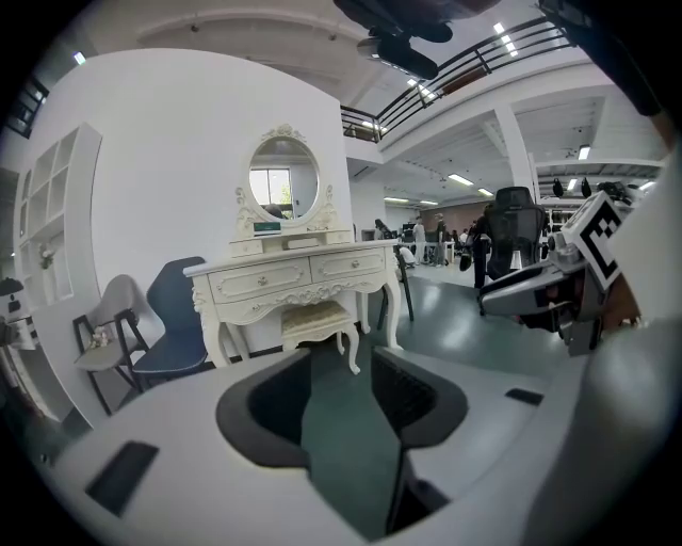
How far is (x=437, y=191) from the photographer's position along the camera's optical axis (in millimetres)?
3499

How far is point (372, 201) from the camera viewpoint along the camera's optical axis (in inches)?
118.07

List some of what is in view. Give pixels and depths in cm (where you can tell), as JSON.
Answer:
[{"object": "cream stool", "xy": [317, 317], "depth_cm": 59.6}, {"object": "ornate cream dressing table", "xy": [288, 277], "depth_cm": 47.3}, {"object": "grey chair", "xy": [122, 298]}, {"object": "black office chair", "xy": [515, 230]}, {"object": "blue chair", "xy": [181, 320]}]

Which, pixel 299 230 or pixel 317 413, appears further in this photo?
pixel 299 230

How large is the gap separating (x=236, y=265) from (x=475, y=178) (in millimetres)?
4409

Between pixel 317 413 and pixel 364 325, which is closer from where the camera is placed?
pixel 317 413

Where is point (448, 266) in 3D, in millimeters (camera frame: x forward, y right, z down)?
(3020, 2238, -148)

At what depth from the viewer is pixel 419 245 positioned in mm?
3429

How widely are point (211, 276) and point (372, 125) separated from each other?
3011mm

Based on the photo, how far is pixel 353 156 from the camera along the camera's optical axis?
1.928 meters

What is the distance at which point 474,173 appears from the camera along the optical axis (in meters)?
2.361

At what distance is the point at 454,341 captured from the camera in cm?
74.6

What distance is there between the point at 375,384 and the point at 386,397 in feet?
0.041

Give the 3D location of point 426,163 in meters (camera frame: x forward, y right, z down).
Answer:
(2.270, 1.470, -1.894)

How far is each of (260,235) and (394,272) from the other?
570mm

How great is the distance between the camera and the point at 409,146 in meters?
1.680

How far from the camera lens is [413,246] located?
3.537 metres

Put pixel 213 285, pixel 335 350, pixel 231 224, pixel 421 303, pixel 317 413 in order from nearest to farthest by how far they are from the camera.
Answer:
pixel 213 285
pixel 317 413
pixel 231 224
pixel 335 350
pixel 421 303
